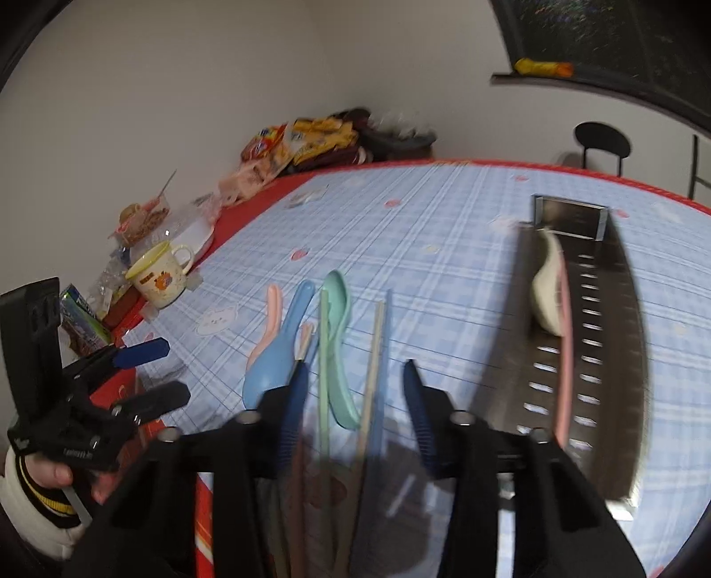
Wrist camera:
The point at (449, 289) is how far from the camera? Use cm. Answer: 23.1
The point at (486, 211) vs the point at (361, 69), which is nearer the lens? Answer: point at (486, 211)
Measure the point at (361, 69) to the point at (449, 289), straight line. Use cm. Answer: 132.3
Which is closer to where the photo was taken from, the point at (531, 380) or the point at (256, 464)? Answer: point at (256, 464)
